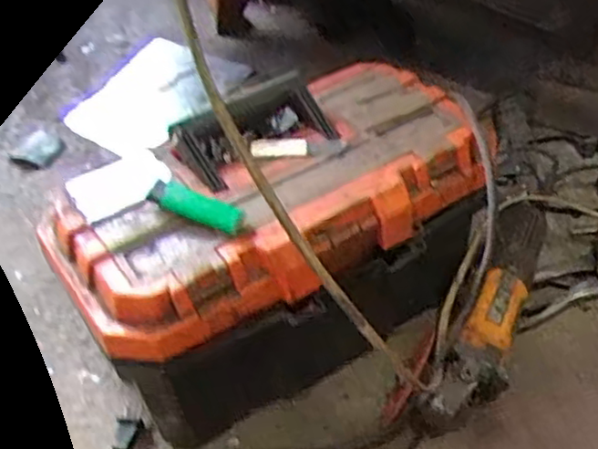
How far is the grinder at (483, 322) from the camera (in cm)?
69.1
